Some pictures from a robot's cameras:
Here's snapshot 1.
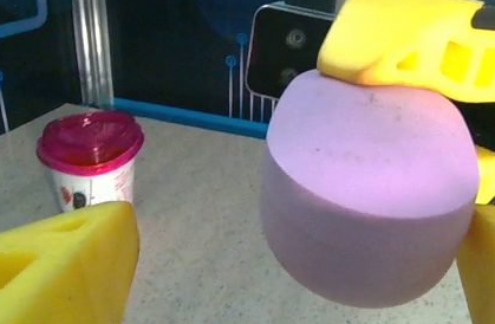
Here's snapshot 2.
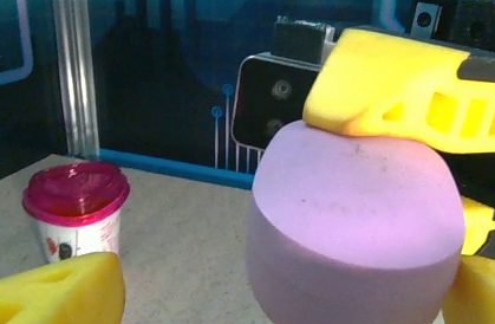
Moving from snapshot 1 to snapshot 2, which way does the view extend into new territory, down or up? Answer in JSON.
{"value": "up"}
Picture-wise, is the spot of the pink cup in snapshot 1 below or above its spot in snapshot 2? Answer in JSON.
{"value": "above"}
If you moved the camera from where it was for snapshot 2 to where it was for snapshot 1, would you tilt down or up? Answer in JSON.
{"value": "down"}
